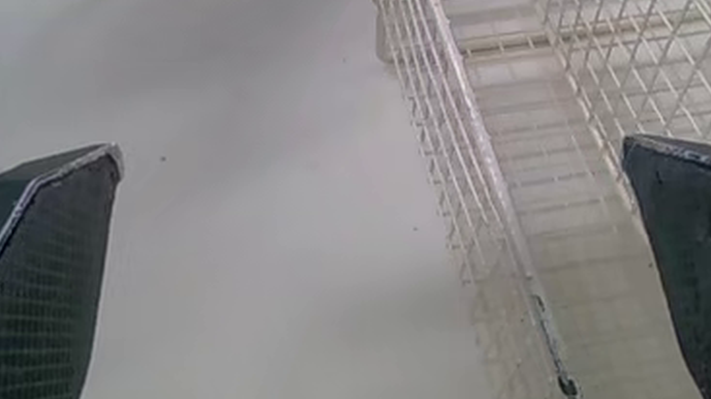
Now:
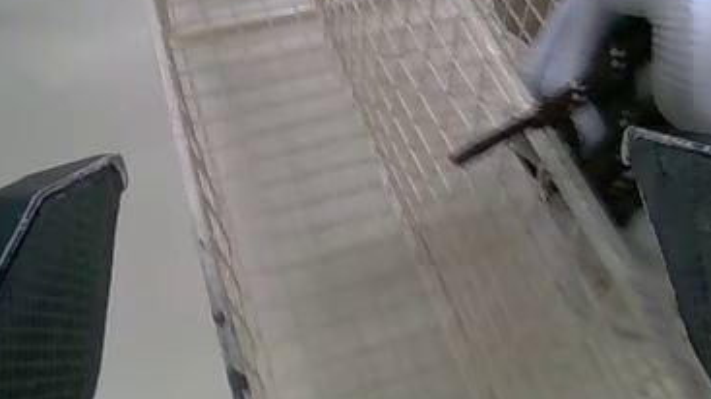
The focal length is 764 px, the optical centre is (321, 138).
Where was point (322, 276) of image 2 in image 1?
[568, 315]
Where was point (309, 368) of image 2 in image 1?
out of view
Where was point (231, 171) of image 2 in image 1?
[469, 198]
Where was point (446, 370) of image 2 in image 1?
out of view
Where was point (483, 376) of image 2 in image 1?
out of view
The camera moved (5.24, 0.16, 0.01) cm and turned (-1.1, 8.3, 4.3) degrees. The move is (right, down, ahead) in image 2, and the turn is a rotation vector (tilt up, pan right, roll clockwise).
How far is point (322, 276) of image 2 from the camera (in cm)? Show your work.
Match in image 1: (568, 315)
Lens distortion: small
Corrected for the turn = (568, 315) rotated by (1.1, -8.3, -4.3) degrees = (461, 279)
Shift in x = 461 − 322 = 139 px
Pixels from centre = 461 − 321 = 140 px
Depth = (focal length × move right − pixels from centre × move ahead) / shift = (764 × 5.24 − 140 × 0.01) / 139 = (4003.36 − 1.4) / 139 = 4001.96 / 139 = 28.8 cm
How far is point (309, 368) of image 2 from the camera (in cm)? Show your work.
Match in image 1: out of view, so can't triangulate
Estimated depth ≈ 26.0 cm
